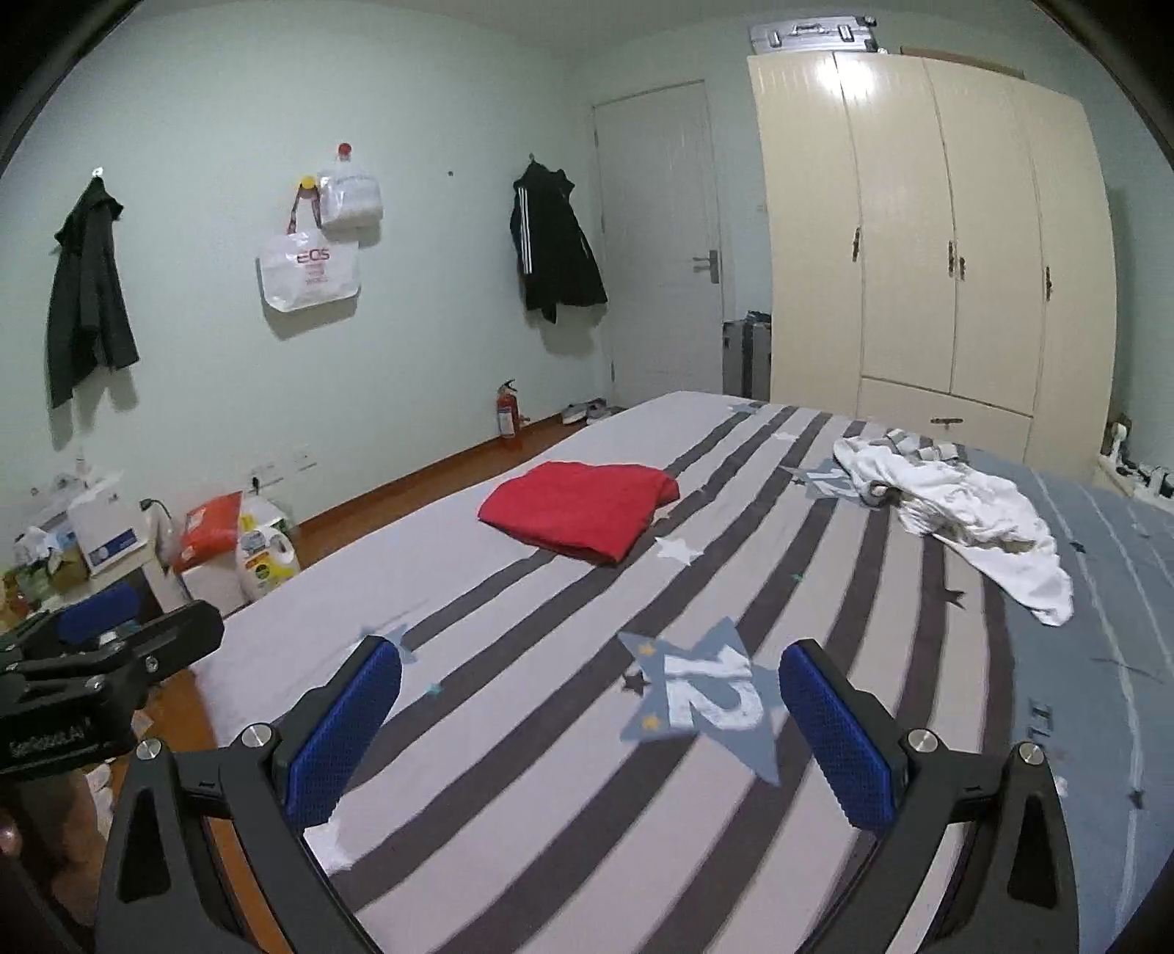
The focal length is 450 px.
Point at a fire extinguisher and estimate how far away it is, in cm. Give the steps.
Position in the image: (507, 398)
Edge pixels: (504, 383), (512, 448)
Size in the image = sqrt((512 - 504)^2 + (448 - 383)^2) = 65 px
Actual size: about 34.4 cm
Depth = focal length * actual size / size in the image = 450 * 34.4 / 65 = 238.2 cm
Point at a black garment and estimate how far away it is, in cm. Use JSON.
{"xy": [556, 263], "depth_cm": 215.9}
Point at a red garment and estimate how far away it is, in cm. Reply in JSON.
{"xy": [585, 511], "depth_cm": 63.7}
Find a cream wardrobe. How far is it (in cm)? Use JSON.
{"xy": [878, 203], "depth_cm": 110.0}
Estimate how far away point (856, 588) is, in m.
0.461
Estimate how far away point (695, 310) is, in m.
2.301
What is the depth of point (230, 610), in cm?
114.0
